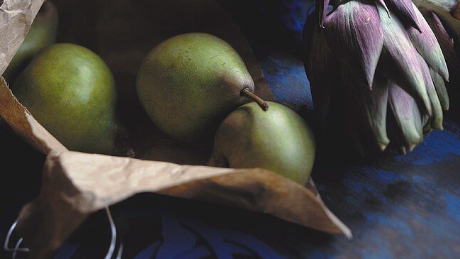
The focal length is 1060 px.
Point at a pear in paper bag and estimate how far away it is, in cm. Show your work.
Location: (192, 84)
Opposite edges: (145, 110), (242, 59)
Span in the image = √((242 - 145)² + (110 - 59)²) = 110 px
Actual span ≈ 6.5 cm
Distance = focal length × actual span / span in the image = 1060 × 6.5 / 110 = 62.6 cm
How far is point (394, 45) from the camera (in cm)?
60.2
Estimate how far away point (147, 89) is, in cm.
63.8
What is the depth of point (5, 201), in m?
0.634
